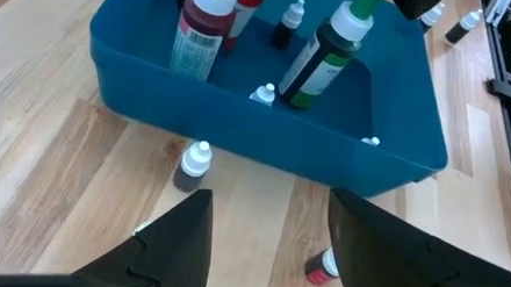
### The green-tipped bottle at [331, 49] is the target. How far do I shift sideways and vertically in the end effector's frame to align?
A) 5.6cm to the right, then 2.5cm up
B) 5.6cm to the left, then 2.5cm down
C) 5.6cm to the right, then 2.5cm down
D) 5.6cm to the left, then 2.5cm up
A

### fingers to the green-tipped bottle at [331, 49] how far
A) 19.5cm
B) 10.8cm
A

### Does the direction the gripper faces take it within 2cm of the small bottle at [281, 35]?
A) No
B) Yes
A

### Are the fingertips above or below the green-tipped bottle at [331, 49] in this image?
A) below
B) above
A

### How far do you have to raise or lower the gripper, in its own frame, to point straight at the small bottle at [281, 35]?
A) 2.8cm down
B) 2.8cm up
B

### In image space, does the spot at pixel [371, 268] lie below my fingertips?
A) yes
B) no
A

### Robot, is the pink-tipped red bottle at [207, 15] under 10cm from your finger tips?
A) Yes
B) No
B

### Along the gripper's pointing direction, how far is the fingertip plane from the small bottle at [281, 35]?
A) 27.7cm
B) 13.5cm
A

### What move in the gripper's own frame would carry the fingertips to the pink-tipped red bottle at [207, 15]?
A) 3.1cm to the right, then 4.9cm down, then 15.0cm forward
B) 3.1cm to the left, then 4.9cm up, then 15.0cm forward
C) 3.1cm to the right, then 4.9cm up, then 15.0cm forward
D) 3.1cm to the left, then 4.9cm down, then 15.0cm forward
B

